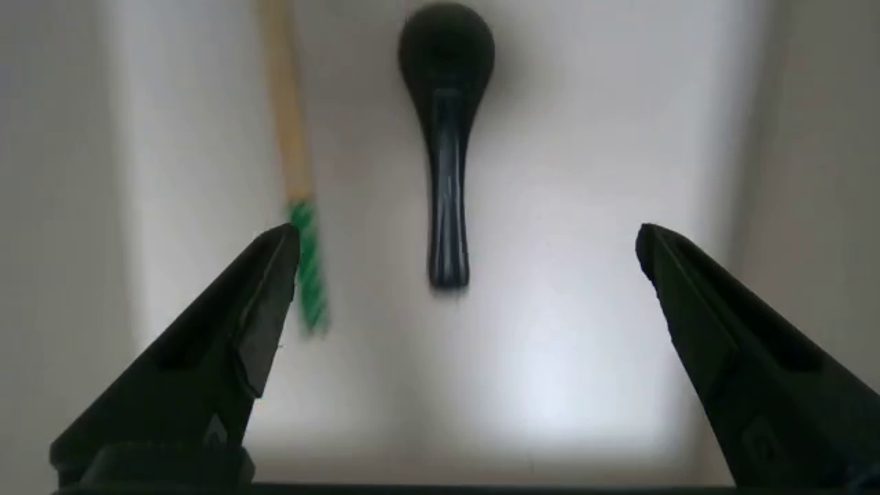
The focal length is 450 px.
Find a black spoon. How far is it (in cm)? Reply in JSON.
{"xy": [447, 46], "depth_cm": 21.8}
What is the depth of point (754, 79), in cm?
23.7
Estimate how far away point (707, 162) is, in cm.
25.1
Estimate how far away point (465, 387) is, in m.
0.272
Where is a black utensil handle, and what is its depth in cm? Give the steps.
Position in the image: (447, 263)
Edges: (448, 90), (448, 289)
Apparent size = 289 − 90 = 199 px
Physical size ≈ 10.6 cm
Distance from the camera = focal length × physical size ÷ apparent size = 450 × 10.6 ÷ 199 = 24.0 cm
